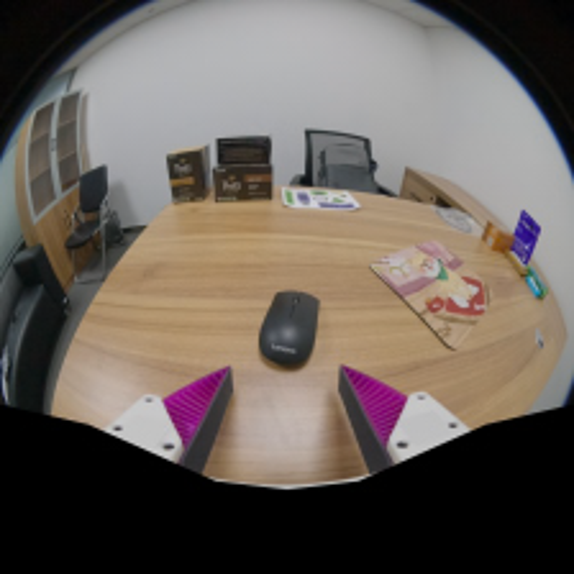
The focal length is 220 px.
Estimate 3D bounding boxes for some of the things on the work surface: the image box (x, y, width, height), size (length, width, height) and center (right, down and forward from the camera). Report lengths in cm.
- black computer mouse: [259, 292, 61, 74]; [9.2, 5.7, 3.2]; [0.5, 4.5, 24.8] cm

